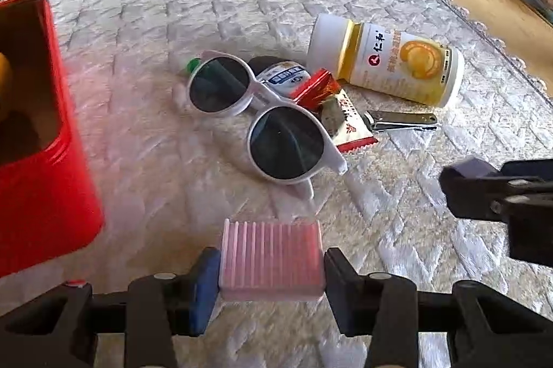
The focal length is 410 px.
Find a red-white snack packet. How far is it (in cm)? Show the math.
Location: (319, 95)
Edges: (306, 81), (365, 145)
Span in the image = √((365 - 306)² + (145 - 81)²) = 87 px
Real span ≈ 5.4 cm
Distance = focal length × real span / span in the image = 410 × 5.4 / 87 = 25.4 cm
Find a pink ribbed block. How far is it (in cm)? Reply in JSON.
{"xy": [268, 262], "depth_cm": 13.7}
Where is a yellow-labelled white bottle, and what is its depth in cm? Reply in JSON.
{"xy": [371, 56], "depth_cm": 25.5}
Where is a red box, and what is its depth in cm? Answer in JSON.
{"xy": [30, 210], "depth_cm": 14.7}
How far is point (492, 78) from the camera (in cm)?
31.9
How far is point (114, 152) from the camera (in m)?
0.226
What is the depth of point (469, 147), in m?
0.253
